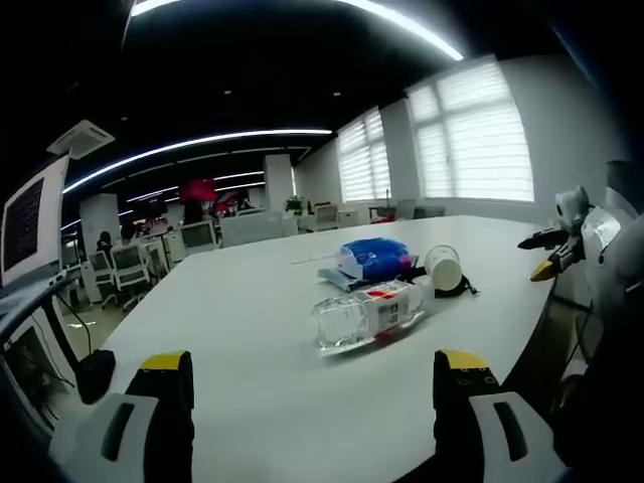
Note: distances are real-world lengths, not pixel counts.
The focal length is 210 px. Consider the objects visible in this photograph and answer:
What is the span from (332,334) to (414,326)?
13.2 centimetres

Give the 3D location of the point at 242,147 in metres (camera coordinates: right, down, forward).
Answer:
(-1.826, -2.590, 4.370)

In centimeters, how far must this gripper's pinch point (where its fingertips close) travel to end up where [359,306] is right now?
11.1

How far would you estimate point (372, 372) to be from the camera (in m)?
0.202

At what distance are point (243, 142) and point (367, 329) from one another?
5235mm

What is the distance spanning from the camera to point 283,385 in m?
0.197

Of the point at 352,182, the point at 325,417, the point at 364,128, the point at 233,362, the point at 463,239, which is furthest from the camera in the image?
the point at 352,182

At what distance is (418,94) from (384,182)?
64.34 inches

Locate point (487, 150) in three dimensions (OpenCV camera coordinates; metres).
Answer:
(1.850, -1.157, 1.555)

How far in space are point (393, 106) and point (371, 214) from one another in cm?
188.9

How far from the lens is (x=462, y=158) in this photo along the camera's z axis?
1907 mm

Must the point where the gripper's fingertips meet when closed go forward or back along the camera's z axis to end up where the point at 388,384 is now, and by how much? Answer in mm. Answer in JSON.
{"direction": "forward", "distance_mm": 55}

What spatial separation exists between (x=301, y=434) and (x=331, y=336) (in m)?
0.111

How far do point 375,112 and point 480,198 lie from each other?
2.412m

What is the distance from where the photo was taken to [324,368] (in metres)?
0.220

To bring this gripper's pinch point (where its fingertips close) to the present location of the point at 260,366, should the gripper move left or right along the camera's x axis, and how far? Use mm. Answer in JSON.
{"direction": "left", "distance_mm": 69}

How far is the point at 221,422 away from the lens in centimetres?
14.2

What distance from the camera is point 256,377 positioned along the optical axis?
0.689 ft

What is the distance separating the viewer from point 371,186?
12.018 ft

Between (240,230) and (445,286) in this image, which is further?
(240,230)

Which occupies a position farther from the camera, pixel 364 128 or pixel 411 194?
pixel 364 128

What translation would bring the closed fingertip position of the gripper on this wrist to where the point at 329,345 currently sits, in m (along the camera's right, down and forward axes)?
(0.015, 0.049, 0.097)

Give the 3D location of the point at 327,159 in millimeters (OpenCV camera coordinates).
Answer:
(225, -2431, 4974)

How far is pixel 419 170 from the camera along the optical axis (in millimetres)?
2573

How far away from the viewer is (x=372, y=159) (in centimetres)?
346.9

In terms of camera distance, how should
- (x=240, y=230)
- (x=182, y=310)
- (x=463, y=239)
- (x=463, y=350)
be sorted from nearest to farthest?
(x=463, y=350) → (x=182, y=310) → (x=463, y=239) → (x=240, y=230)

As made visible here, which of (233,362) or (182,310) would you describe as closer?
(233,362)
